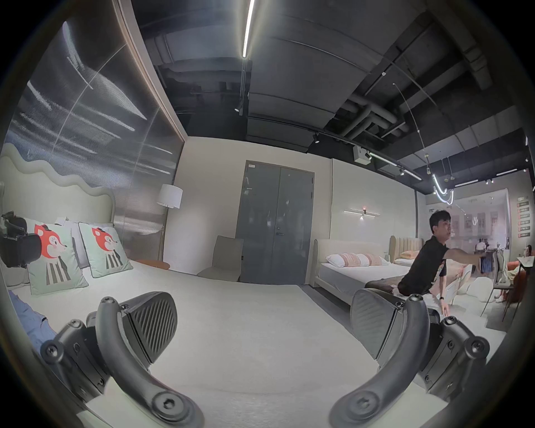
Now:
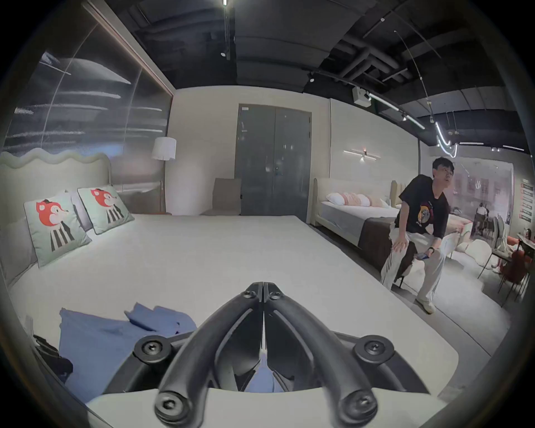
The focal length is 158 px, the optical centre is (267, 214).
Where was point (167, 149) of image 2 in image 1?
[172, 197]
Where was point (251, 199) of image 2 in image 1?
[251, 256]
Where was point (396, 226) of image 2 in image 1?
[400, 292]
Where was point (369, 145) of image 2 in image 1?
[368, 203]
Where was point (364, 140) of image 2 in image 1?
[364, 199]
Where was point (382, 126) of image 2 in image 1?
[381, 183]
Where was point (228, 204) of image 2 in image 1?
[229, 264]
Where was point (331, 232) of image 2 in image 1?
[330, 294]
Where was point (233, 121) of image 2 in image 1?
[239, 177]
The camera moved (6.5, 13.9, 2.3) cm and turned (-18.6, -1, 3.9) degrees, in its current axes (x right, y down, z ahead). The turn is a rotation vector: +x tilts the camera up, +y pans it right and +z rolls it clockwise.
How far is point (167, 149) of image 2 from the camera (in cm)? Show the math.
Match in image 1: (172, 197)
Lens distortion: too large to triangulate
Depth by eye ≈ 180.7 cm
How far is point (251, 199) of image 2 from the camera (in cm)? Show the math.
Match in image 1: (251, 256)
Lens distortion: small
Without the rotation = (251, 256) rotated by (18.6, 1, -3.9) degrees = (255, 205)
Disparity in y = 205 - 199 = 6 px, too small to triangulate
Depth by eye ≈ 292.4 cm
